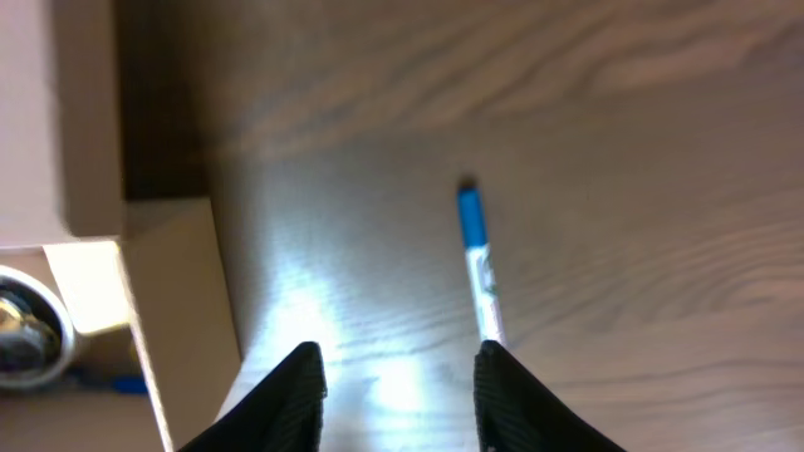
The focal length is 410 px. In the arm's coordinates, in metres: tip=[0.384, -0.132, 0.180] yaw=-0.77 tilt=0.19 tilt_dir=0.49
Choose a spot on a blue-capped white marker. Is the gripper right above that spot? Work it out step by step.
Blue-capped white marker: at (470, 206)
Going straight down, the gripper lands at: (383, 208)
Error right in the image ≈ 0.057 m
Error up in the image ≈ 0.004 m
Image right, in the arm's axes = (cos(yaw), sin(yaw)) = (cos(-0.77), sin(-0.77)) = (0.718, -0.696)
Image up, in the arm's axes = (-sin(yaw), cos(yaw)) = (0.696, 0.718)
Move = error right × image right + error up × image up = 0.057 × (0.718, -0.696) + 0.004 × (0.696, 0.718) = (0.044, -0.037) m
Target = tip + move = (0.384, -0.132) + (0.044, -0.037) = (0.428, -0.169) m
Length of the move = √(0.044² + (-0.037)²) = 0.057 m
Lined up (within 0.02 m)? 0.057 ≥ 0.02, so no
